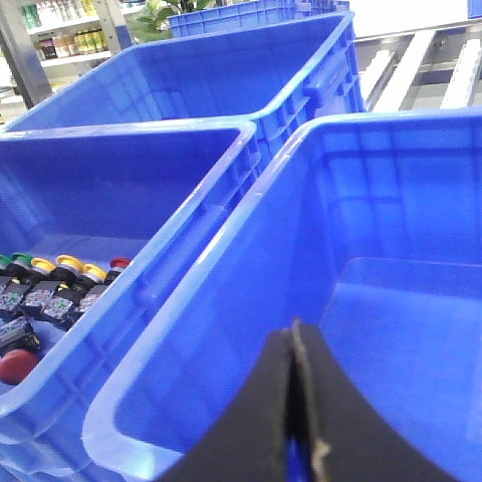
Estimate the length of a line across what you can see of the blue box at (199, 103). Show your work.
Physical size: about 46.3 cm
Edges: (48, 128), (358, 78)
Size in the image = sqrt((358 - 48)^2 + (128 - 78)^2) = 314 px
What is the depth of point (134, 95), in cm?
87.7
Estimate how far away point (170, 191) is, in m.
0.569
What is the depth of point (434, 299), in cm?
45.1
